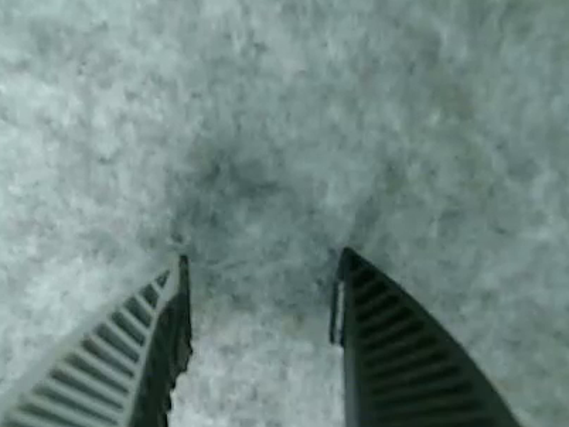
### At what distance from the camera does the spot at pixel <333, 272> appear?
Its depth is about 11.9 centimeters.

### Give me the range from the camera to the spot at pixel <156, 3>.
It's about 10.3 centimeters away.

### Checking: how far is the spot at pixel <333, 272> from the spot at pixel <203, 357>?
Best guess: 3.0 centimeters.

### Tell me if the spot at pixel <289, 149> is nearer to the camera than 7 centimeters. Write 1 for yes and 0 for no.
0

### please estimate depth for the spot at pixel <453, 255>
The camera is 12.0 centimeters from the spot at pixel <453, 255>.

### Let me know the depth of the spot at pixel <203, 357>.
Its depth is about 12.3 centimeters.

